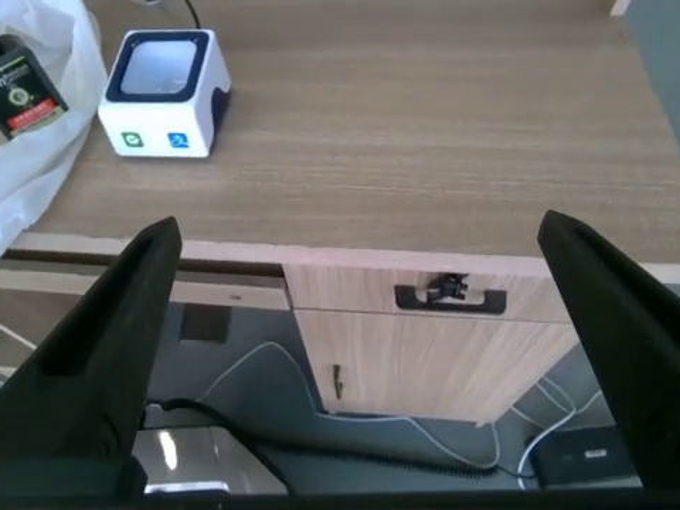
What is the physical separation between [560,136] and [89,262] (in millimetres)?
481

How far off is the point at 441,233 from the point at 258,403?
0.705 m

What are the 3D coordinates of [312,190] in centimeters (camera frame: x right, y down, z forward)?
(-2.5, -5.8, 41.5)

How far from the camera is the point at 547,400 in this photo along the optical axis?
996 mm

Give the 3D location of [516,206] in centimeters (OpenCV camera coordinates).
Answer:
(15.3, -4.3, 40.7)

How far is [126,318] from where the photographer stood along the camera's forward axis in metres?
0.085

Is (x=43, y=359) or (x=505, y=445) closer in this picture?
(x=43, y=359)

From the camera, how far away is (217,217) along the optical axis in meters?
0.397

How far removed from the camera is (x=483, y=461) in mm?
906

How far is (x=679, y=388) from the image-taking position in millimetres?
74

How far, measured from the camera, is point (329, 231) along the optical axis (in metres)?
0.389

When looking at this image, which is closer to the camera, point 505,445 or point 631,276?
point 631,276

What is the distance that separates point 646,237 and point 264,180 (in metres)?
0.331

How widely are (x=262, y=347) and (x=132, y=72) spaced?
2.352ft

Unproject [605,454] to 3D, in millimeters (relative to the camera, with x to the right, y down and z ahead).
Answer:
(531, 399, 939)

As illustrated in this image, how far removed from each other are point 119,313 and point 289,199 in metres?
0.330

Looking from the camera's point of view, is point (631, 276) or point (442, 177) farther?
point (442, 177)

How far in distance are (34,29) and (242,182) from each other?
1.087 feet

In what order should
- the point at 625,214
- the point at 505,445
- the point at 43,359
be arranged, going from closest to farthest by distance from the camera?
1. the point at 43,359
2. the point at 625,214
3. the point at 505,445

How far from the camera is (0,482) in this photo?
55mm

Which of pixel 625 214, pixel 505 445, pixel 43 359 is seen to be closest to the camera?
pixel 43 359

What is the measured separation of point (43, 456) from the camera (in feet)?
0.196

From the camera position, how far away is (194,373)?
996mm
